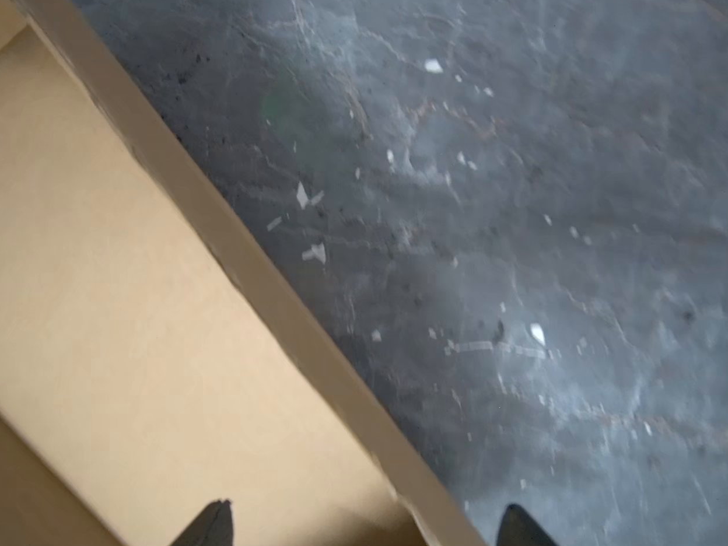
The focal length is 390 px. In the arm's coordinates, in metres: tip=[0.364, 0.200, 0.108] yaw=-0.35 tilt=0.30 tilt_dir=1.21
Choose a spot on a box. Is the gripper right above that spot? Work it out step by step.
Box: pixel (88, 371)
Where the gripper would land: (360, 374)
Error right in the image ≈ -0.130 m
Error up in the image ≈ 0.003 m
Image right, in the arm's axes = (cos(yaw), sin(yaw)) = (cos(-0.35), sin(-0.35)) = (0.939, -0.343)
Image up, in the arm's axes = (-sin(yaw), cos(yaw)) = (0.343, 0.939)
Move = error right × image right + error up × image up = -0.130 × (0.939, -0.343) + 0.003 × (0.343, 0.939) = (-0.121, 0.047) m
New position = tip + move = (0.364, 0.200) + (-0.121, 0.047) = (0.243, 0.247) m
Distance to move = √((-0.121)² + 0.047²) = 0.130 m
Lined up (within 0.02 m)? 0.130 ≥ 0.02, so no
